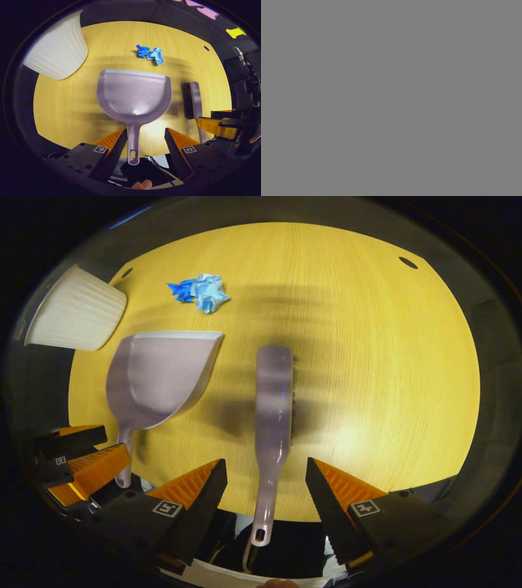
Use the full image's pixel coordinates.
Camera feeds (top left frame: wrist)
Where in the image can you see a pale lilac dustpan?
(134, 95)

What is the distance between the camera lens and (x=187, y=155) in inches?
1.88

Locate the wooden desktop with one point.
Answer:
(63, 108)

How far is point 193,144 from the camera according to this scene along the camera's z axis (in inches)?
2.75

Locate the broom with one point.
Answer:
[194,100]

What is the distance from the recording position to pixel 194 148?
0.182 feet

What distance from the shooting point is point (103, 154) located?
66 mm

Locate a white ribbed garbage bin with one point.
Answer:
(58, 54)
